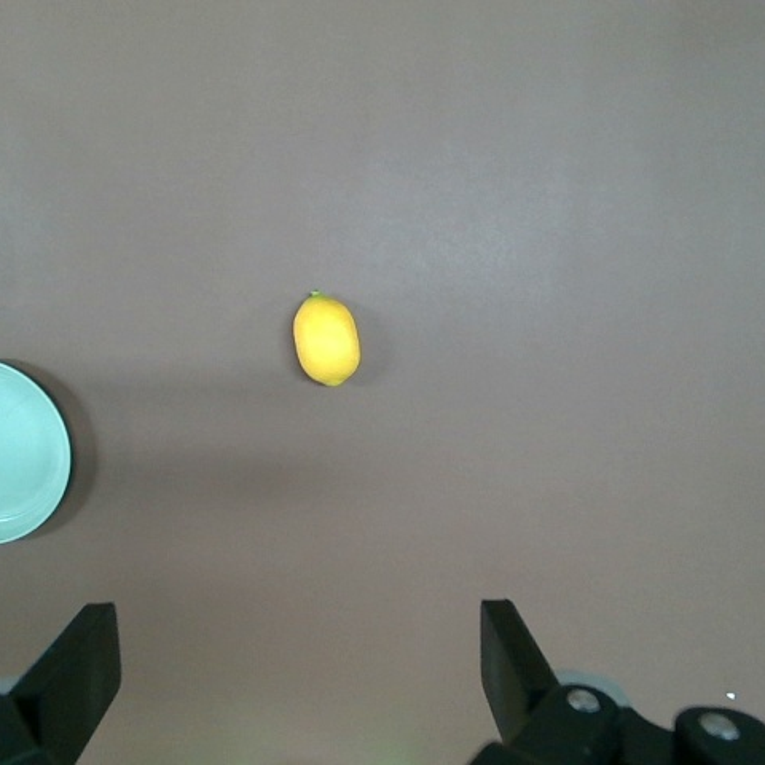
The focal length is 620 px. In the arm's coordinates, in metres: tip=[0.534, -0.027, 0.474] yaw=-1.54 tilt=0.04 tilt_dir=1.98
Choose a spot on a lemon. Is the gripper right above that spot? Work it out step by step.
Lemon: at (325, 333)
Spot straight below the gripper: (345, 382)
Error right in the picture ≈ -0.016 m
Error up in the picture ≈ 0.053 m
Picture right, in the arm's axes = (cos(yaw), sin(yaw)) = (cos(-1.54), sin(-1.54)) = (0.031, -1.000)
Picture up, in the arm's axes = (-sin(yaw), cos(yaw)) = (1.000, 0.031)
Move = error right × picture right + error up × picture up = -0.016 × (0.031, -1.000) + 0.053 × (1.000, 0.031) = (0.053, 0.018) m
New position = tip + move = (0.534, -0.027) + (0.053, 0.018) = (0.587, -0.009) m
Length of the move = √(0.053² + 0.018²) = 0.056 m
Lined up (within 0.02 m)? 0.056 ≥ 0.02, so no
